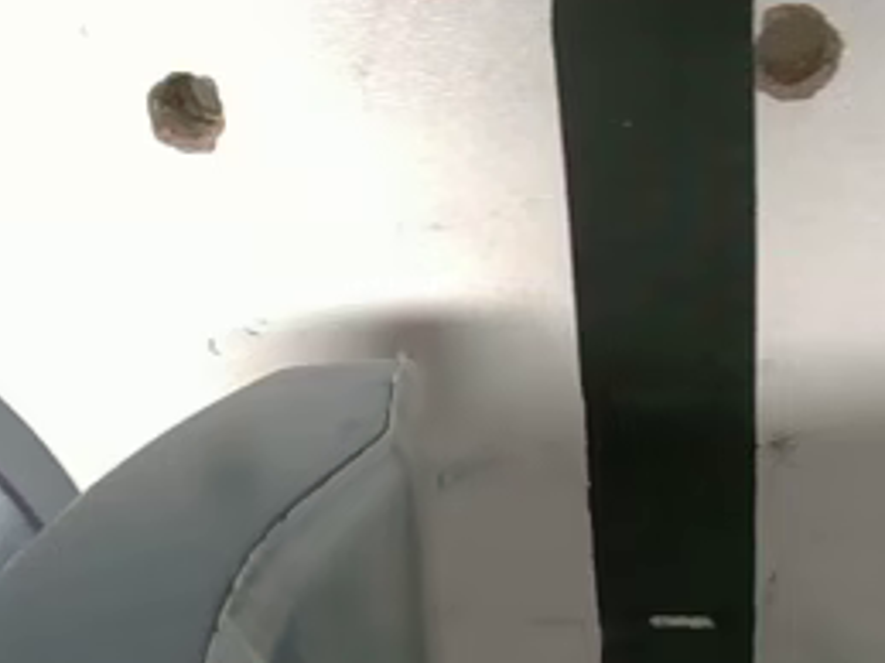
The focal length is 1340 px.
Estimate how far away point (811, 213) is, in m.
0.141
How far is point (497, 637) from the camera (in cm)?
17.8
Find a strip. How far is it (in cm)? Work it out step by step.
Position in the image: (664, 432)
Edges: (586, 432), (753, 432)
Size in pixels = 753 − 586 = 167 px
True size ≈ 1.9 cm
Depth = focal length × true size ÷ size in pixels = 1340 × 1.9 ÷ 167 = 15.2 cm
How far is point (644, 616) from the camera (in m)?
0.173
